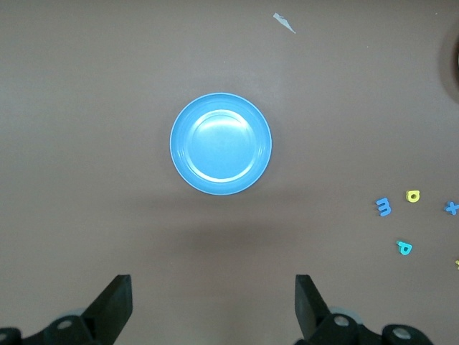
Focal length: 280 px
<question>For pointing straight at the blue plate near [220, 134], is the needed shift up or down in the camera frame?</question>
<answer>up</answer>
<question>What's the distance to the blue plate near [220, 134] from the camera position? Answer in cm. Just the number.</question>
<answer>55.4</answer>
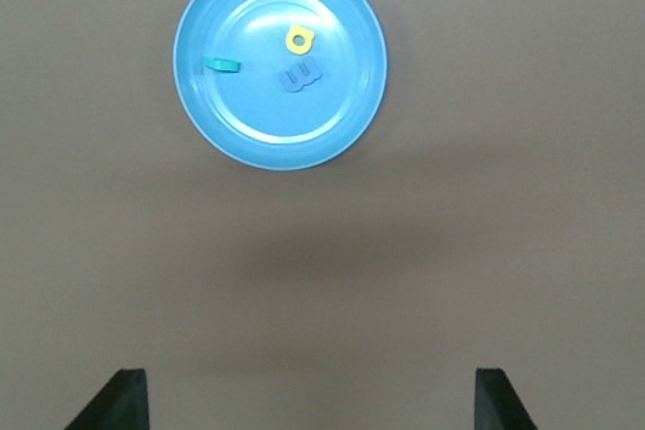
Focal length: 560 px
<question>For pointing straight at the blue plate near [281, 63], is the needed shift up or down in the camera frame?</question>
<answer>up</answer>
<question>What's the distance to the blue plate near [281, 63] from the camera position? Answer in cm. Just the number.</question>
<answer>53.2</answer>
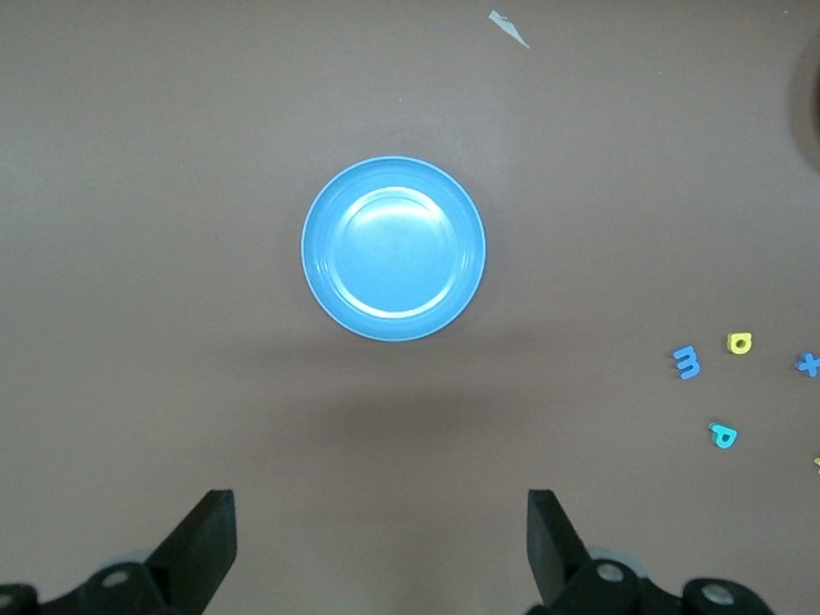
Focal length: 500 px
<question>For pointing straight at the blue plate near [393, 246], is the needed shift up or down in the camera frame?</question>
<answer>up</answer>
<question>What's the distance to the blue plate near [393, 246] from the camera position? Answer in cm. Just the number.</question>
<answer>54.9</answer>
